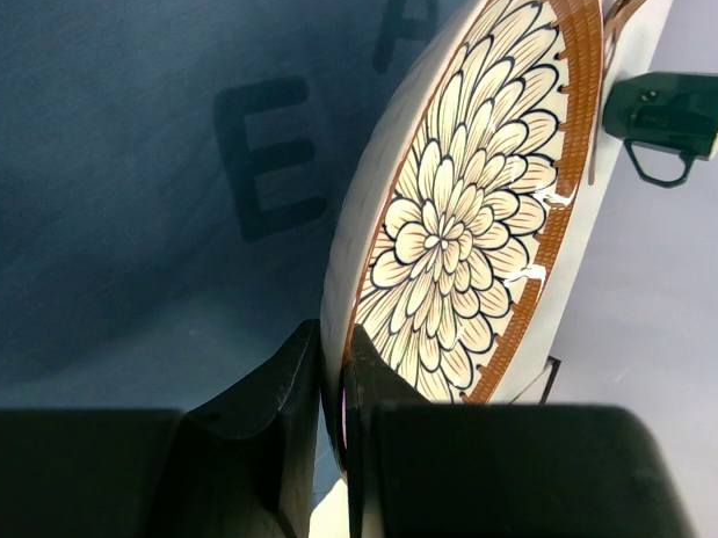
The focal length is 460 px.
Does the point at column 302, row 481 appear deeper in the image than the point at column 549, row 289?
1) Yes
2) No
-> 2
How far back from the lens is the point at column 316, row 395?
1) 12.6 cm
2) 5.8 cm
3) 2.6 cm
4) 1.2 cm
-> 1
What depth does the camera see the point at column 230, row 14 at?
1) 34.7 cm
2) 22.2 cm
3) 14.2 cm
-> 3
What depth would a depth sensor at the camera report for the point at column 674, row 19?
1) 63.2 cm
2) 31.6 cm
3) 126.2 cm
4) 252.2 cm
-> 1
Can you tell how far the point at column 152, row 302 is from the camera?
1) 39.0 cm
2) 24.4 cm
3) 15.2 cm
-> 3
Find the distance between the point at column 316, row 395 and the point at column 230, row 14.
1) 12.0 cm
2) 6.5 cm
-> 1
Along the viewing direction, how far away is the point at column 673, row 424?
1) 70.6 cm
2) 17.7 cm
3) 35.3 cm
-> 1
